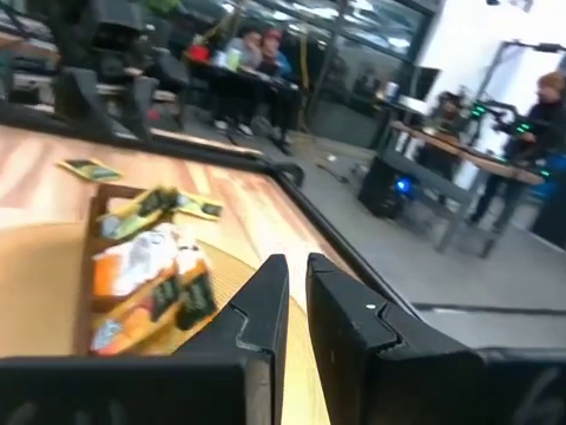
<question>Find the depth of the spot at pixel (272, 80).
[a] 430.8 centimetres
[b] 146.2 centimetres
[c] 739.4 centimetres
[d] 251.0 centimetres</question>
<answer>a</answer>
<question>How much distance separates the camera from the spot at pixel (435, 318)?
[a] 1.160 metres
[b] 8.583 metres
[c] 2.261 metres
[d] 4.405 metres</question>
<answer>c</answer>
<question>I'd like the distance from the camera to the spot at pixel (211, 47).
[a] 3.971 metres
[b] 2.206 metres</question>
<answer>a</answer>
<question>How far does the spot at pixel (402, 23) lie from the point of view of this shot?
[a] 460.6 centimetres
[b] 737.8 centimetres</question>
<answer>a</answer>
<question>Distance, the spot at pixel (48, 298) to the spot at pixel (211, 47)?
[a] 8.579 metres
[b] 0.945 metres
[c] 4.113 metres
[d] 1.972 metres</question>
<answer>c</answer>
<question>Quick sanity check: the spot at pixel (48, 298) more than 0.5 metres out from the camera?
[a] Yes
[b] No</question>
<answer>b</answer>
